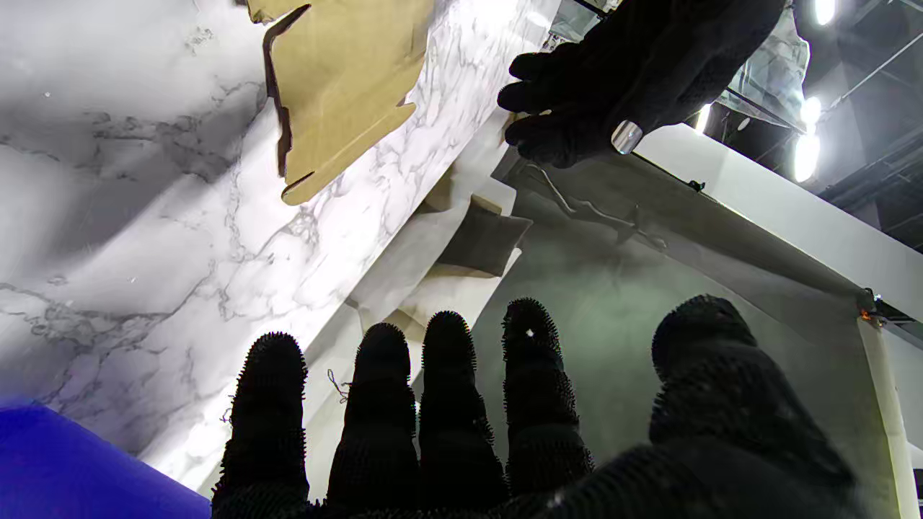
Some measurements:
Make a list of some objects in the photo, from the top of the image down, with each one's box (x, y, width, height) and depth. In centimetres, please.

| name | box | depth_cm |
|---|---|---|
| brown cardboard piece | [248, 0, 185, 205] | 22.1 |
| clear plastic bag | [717, 6, 94, 124] | 198.6 |
| blue plastic object | [0, 405, 211, 114] | 13.5 |

